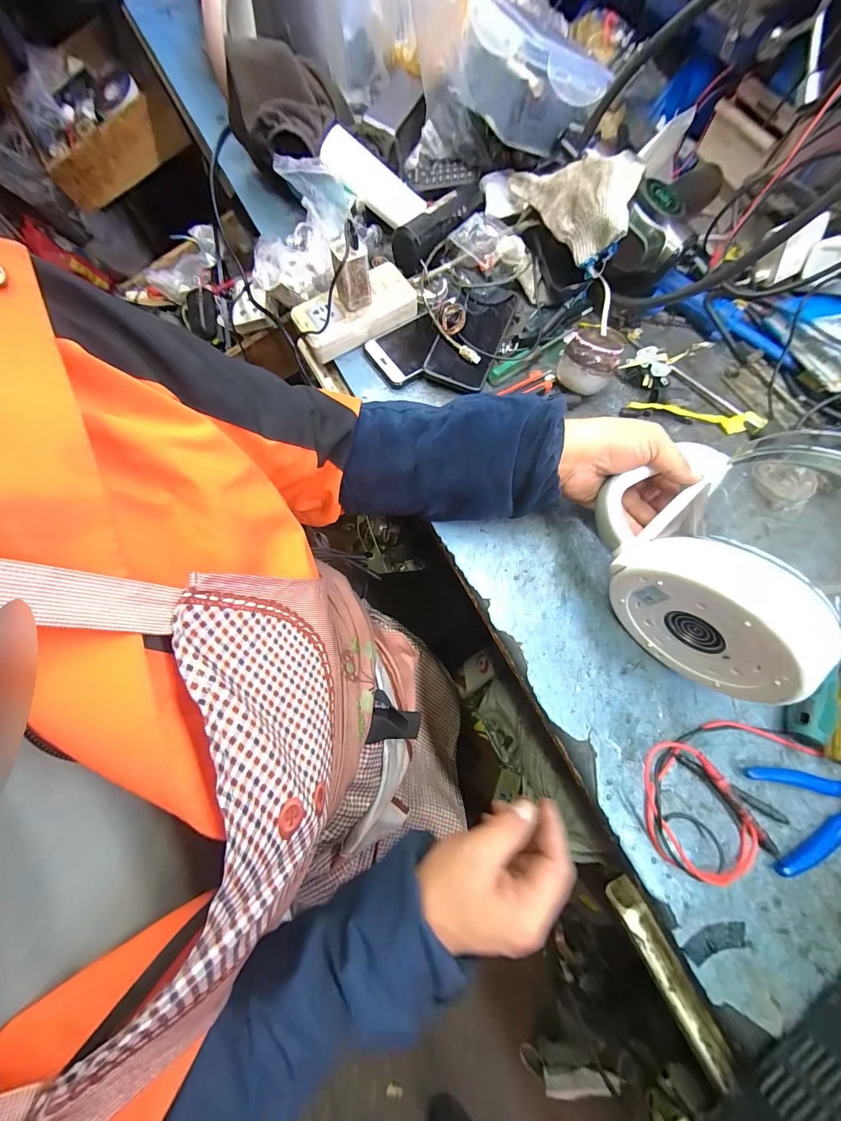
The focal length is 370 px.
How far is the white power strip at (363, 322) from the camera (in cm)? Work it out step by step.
Edge pixels: (305, 338), (411, 285)
Actual size ≈ 15.1 cm
Size in the image = sqrt((411 - 305)^2 + (338 - 285)^2) = 119 px
Distance from the camera = focal length * actual size / size in the image = 370 * 15.1 / 119 = 46.9 cm
